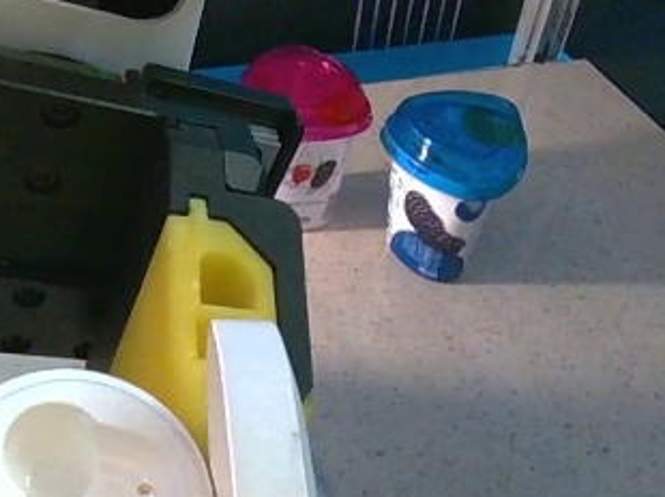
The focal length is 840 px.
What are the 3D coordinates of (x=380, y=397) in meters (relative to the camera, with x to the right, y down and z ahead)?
(0.030, 0.095, 0.529)

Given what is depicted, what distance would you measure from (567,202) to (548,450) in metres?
0.263

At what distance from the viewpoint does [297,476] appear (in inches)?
3.49

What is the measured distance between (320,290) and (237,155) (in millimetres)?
441

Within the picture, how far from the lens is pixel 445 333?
58.0 centimetres

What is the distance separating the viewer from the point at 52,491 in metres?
0.106

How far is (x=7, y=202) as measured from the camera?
0.159 meters

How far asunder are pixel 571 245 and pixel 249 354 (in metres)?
0.603

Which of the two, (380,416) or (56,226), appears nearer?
(56,226)

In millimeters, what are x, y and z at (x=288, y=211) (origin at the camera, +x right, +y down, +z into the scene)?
(-8, -7, 158)

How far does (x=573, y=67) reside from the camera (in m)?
0.893

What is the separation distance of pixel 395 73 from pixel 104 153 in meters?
0.741

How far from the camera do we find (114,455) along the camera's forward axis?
0.113 m

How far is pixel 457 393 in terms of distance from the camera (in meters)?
0.539

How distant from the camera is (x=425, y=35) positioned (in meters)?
0.911

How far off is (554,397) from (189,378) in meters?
0.452

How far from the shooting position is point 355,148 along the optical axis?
2.412 ft

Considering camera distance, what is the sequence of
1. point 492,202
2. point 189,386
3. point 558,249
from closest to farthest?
point 189,386 → point 492,202 → point 558,249

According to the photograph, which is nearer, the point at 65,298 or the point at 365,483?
the point at 65,298

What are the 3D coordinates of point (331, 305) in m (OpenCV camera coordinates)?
(-0.001, 0.040, 0.587)

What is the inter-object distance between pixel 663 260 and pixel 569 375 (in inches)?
6.43

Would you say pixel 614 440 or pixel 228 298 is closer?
pixel 228 298

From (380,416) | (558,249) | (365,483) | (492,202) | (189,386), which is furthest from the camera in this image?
(558,249)
